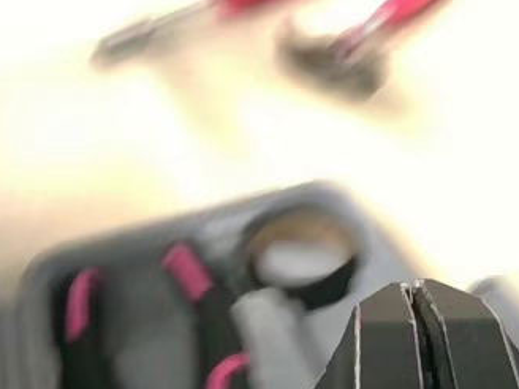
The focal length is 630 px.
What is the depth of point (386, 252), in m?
0.227
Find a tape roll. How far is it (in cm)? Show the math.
Position in the image: (314, 226)
Opposite edges: (244, 231), (355, 273)
Size in the image = sqrt((355 - 244)^2 + (273 - 231)^2) = 119 px
Physical size: about 4.3 cm
Depth = focal length * physical size / size in the image = 630 * 4.3 / 119 = 22.8 cm
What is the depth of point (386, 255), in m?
0.225
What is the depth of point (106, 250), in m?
0.220
